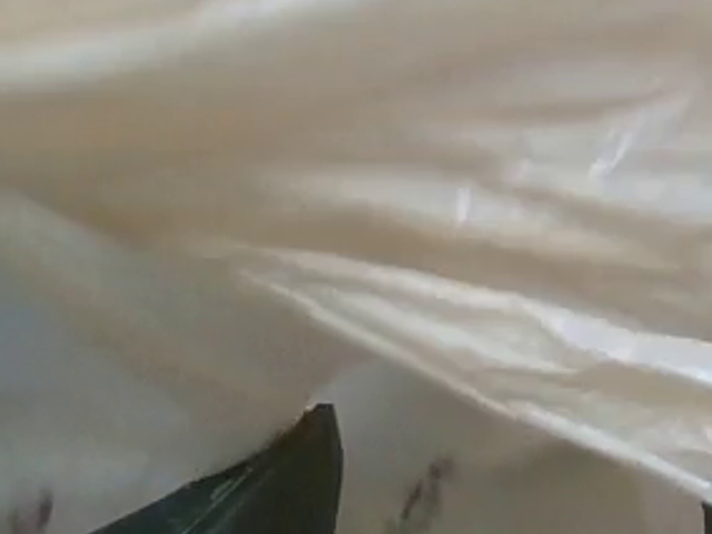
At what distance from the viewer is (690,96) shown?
0.325 feet

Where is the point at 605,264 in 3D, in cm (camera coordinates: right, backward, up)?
(2.3, -9.8, 0.0)

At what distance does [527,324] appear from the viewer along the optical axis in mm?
92

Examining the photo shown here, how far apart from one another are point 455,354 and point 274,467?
0.125 ft

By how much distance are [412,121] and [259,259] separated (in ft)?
0.06

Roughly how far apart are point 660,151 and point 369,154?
27 millimetres

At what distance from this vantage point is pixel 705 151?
98 mm

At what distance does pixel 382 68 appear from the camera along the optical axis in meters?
0.10

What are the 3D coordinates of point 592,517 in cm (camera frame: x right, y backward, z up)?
(5.3, -23.7, -5.6)

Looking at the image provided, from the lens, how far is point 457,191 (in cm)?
9.9

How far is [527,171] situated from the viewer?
0.10m

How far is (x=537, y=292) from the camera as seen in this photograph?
9.9cm

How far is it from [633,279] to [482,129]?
1.9cm

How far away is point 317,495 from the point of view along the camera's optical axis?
14.1cm

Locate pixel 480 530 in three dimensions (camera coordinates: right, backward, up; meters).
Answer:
(0.028, -0.240, -0.059)

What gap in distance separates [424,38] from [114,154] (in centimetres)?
2.9

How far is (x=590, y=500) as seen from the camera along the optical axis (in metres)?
0.24

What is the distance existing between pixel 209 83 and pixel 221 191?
1.0 cm
